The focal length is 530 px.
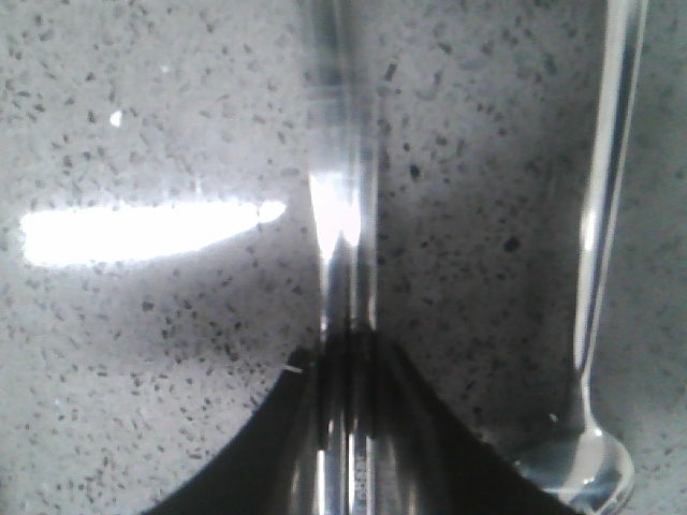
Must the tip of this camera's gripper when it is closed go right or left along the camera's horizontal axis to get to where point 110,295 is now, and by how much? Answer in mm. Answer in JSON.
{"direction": "left", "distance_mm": 55}

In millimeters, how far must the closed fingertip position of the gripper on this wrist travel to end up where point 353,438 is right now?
19

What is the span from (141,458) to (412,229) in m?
0.088

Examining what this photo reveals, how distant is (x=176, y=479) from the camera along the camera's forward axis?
5.27 inches

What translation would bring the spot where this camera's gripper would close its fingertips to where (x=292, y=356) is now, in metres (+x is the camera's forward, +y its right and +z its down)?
(0.008, -0.014, -0.006)

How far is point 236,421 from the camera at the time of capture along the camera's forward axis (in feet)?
0.423

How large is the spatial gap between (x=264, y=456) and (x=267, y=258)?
2.00 inches

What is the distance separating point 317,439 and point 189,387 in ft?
0.142

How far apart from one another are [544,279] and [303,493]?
0.071 m

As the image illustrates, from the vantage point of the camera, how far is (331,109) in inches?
4.26

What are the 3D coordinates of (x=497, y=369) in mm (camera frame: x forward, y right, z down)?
(124, 37, 29)

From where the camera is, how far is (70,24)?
104 millimetres

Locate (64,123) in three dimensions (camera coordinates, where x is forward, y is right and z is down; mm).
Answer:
(110, -57, -25)

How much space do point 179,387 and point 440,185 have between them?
0.077 m

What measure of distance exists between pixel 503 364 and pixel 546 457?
28 mm

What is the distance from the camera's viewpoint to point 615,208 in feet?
0.372

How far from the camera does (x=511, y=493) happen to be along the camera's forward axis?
6.4 centimetres

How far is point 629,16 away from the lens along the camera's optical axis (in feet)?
0.337

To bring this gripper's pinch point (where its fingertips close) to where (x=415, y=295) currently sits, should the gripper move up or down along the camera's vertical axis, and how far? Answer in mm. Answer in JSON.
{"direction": "up", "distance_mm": 21}

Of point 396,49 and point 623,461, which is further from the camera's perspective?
point 623,461

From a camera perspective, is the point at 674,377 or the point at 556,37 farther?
the point at 674,377

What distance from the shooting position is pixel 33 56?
0.347 feet

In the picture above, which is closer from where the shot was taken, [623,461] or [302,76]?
[302,76]

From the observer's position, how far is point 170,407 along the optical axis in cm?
12.8

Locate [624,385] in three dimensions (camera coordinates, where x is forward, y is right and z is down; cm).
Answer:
(12.5, 6.7, 3.3)
